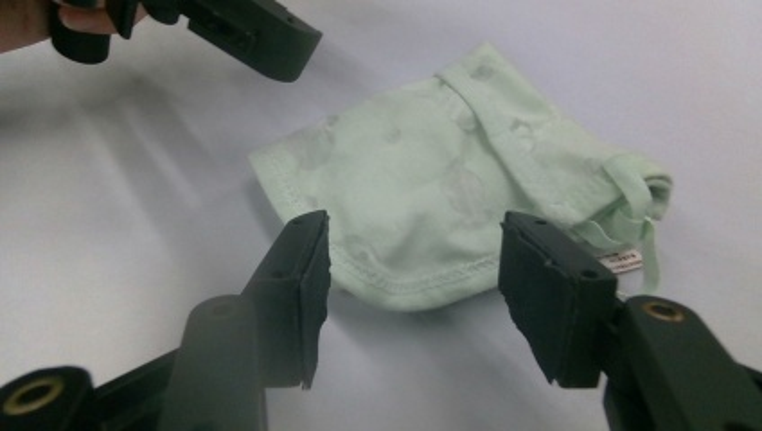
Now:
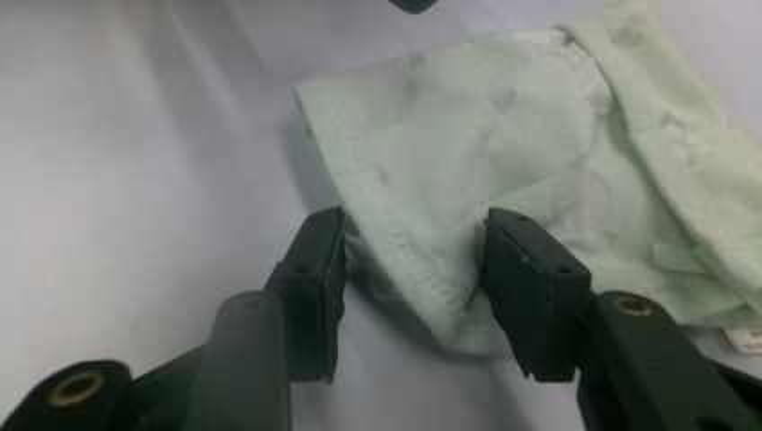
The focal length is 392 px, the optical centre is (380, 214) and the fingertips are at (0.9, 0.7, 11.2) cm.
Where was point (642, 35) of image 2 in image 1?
[492, 69]
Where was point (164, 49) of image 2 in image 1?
[132, 155]
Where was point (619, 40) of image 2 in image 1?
[477, 75]
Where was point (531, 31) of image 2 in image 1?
[414, 82]
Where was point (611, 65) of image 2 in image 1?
[472, 94]
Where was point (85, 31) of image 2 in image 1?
[64, 152]
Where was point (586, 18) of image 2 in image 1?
[451, 66]
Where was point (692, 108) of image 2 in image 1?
[536, 111]
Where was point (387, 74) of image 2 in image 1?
[310, 133]
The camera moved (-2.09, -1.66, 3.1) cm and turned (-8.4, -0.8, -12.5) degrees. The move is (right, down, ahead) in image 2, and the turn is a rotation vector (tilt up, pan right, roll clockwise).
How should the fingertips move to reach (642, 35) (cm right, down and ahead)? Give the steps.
Match in image 1: (492, 69)
Lens distortion: small
With the camera's turn undone = (492, 69) rotated by (8.4, 0.8, 12.5) degrees = (543, 30)
Parallax in x = 543 - 642 = -99 px
Pixels from centre = 543 - 380 = 163 px
Depth = (focal length × move right - pixels from centre × move ahead) / parallax = (392 × (-2.09) - 163 × 3.1) / (-99) = (-819.28 - 505.3) / (-99) = -1324.58 / (-99) = 13.4 cm
Right of the camera ≈ 9.1 cm
Down from the camera ≈ -6.2 cm
Offset = (right, down, depth) - fingertips = (9.1, -6.2, 13.4) - (0.9, 0.7, 11.2) = (8.2, -6.9, 2.2) cm
Would closing now pinch that exact spot? no
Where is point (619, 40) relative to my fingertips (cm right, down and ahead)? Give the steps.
Match in image 1: (477, 75)
Lens distortion: small
With the camera's turn undone = (477, 75) rotated by (8.4, 0.8, 12.5) degrees = (525, 33)
Parallax in x = 525 - 619 = -94 px
Pixels from centre = 525 - 380 = 145 px
Depth = (focal length × move right - pixels from centre × move ahead) / parallax = (392 × (-2.09) - 145 × 3.1) / (-94) = (-819.28 - 449.5) / (-94) = -1268.78 / (-94) = 13.5 cm
Right of the camera = (x - centre x) × depth / focal length = (619 - 380) × 13.5 / 392 = 8.2 cm
Down from the camera = (y - centre y) × depth / focal length = (40 - 214) × 13.5 / 392 = -6.0 cm
Offset = (right, down, depth) - fingertips = (8.2, -6.0, 13.5) - (0.9, 0.7, 11.2) = (7.3, -6.7, 2.3) cm
Would closing now pinch that exact spot? no
